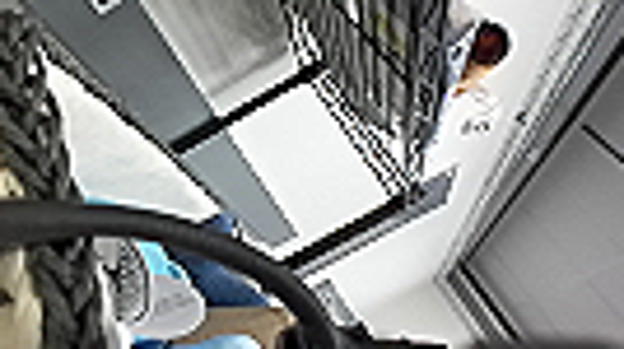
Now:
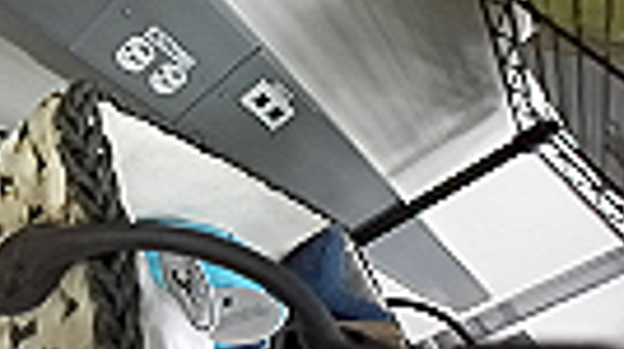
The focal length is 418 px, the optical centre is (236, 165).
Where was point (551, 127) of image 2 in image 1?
[322, 67]
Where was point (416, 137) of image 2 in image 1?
[228, 62]
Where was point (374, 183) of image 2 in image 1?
[193, 96]
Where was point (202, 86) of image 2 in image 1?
out of view
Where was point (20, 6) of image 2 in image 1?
out of view
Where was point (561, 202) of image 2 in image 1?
[343, 148]
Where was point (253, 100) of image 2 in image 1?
out of view
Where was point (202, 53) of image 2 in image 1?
out of view
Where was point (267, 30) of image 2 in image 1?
out of view
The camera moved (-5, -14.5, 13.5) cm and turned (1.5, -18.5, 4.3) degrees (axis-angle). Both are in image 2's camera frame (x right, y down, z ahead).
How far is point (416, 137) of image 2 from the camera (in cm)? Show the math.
Match in image 1: (228, 62)
Lens distortion: small
With the camera's turn undone = (228, 62) rotated by (-1.5, 18.5, -4.3) degrees = (359, 65)
Parallax in y = 65 − 137 = -72 px
Pixels from centre = 65 − 165 = -100 px
Depth = (focal length × move down − pixels from centre × move ahead) ÷ parallax = (418 × (-14.5) − (-100) × 13.5) ÷ (-72) = (-6061 − (-1350)) ÷ (-72) = -4711 ÷ (-72) = 65.4 cm
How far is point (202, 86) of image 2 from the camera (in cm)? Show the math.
Match in image 1: out of view, so can't triangulate
Depth by eye ≈ 41.3 cm
